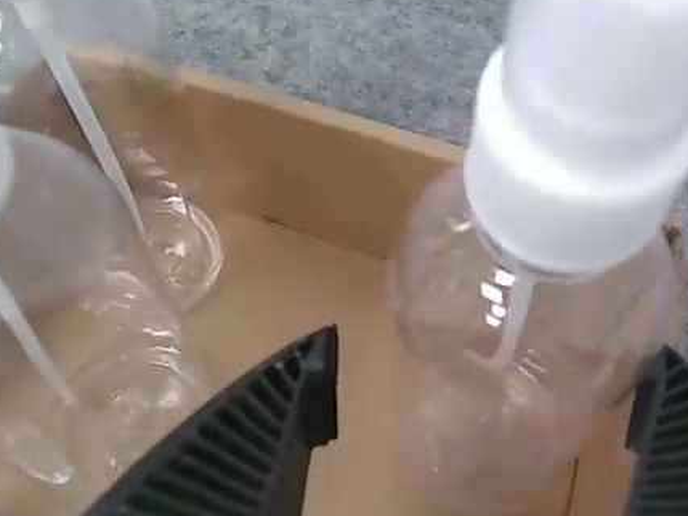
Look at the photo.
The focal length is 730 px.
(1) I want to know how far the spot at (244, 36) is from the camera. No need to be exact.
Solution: 26 centimetres
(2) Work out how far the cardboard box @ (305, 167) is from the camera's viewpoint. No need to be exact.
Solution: 19 centimetres
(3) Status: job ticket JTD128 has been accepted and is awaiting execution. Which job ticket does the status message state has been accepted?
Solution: The accepted job ticket is JTD128.
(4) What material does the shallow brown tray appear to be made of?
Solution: Cardboard.
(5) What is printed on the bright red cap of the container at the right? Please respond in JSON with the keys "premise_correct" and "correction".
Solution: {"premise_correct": false, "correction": "The cap of the container at the right is white, not bright red, and no print is visible on it."}
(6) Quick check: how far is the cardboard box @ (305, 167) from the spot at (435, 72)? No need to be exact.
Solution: 8 centimetres
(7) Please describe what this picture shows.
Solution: The picture shows several clear bottles with thin tubes inside them standing in a shallow brown box on a grey speckled surface, with the dark ribbed fingers of a gripper in the foreground.
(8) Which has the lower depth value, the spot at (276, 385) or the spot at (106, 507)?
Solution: the spot at (106, 507)
